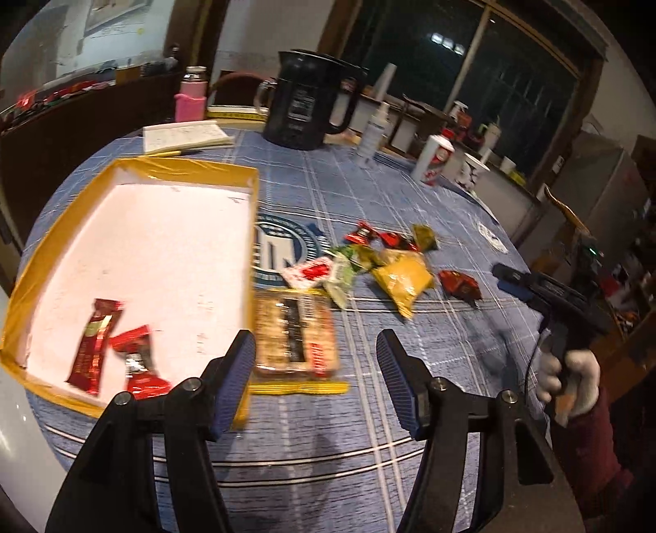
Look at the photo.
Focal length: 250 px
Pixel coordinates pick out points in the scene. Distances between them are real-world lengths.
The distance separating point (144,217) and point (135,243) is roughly 47 mm.
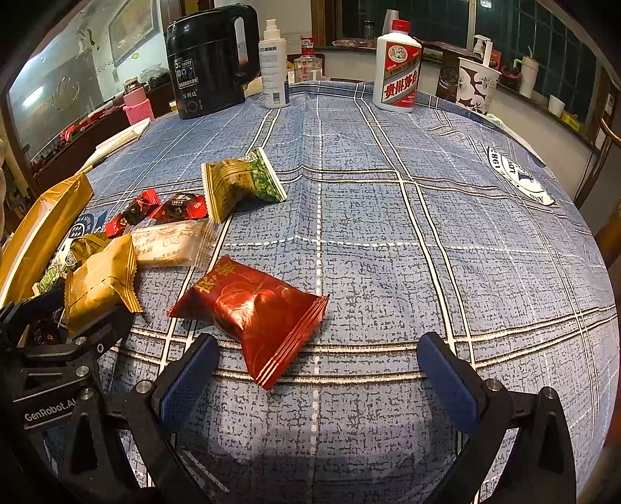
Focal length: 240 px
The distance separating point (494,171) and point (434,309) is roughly 245 mm.
